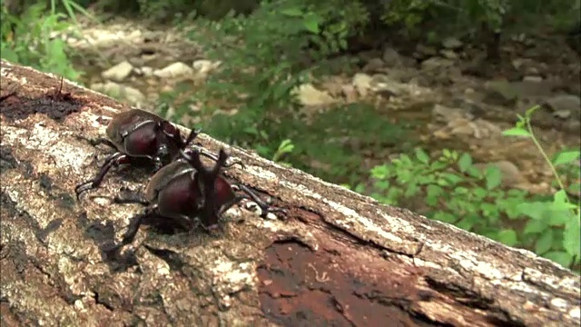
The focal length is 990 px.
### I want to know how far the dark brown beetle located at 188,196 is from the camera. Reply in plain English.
Around 14.6 inches.

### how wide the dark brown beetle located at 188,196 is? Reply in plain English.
That'd be about 1.2 inches.

